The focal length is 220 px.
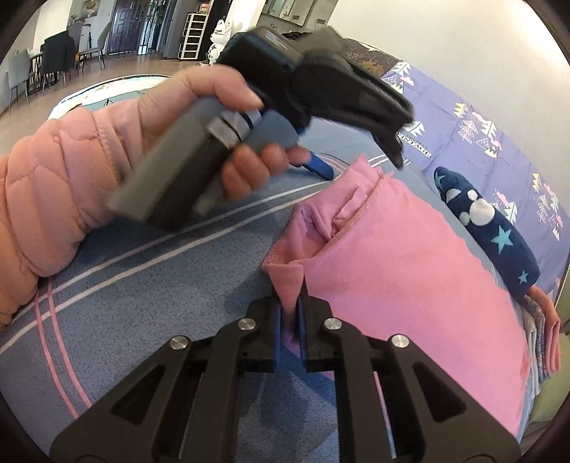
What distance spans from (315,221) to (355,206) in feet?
0.159

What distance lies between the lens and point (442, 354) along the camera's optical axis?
4.48 inches

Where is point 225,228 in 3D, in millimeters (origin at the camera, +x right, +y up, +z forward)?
(-42, -2, 149)

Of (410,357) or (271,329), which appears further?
(271,329)

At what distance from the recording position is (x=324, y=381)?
96 mm

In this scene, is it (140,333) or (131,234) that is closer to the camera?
(140,333)

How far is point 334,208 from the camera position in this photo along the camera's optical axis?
187 mm

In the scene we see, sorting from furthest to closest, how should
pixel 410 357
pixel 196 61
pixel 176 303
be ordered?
pixel 196 61 → pixel 176 303 → pixel 410 357

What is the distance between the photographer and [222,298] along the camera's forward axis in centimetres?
11.5

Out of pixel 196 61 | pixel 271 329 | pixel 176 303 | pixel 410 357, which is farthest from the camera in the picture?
pixel 196 61

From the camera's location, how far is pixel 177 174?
98 millimetres

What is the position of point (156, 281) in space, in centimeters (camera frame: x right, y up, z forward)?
(-7.4, -3.2, 10.6)

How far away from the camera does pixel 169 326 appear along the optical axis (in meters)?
0.092

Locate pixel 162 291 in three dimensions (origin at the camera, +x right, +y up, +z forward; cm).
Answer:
(-6.9, -3.7, 10.4)

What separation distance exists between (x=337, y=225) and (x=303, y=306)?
0.307 feet

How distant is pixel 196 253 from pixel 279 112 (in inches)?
4.18

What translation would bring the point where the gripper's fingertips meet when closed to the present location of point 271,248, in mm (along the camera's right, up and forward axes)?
(-11, 21, 20)

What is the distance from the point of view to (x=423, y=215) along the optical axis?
0.245m

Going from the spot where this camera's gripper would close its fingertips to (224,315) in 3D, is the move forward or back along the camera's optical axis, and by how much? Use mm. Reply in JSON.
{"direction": "back", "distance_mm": 21}

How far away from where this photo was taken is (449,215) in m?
0.331

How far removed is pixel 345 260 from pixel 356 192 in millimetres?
84

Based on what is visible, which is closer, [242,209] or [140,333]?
[140,333]

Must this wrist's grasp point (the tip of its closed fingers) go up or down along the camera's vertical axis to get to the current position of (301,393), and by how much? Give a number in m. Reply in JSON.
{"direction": "down", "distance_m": 0.051}

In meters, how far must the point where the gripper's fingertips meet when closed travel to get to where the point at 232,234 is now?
0.051

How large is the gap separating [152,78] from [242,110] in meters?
0.772

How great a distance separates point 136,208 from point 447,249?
30.2 centimetres

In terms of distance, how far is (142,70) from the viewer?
80.95 inches
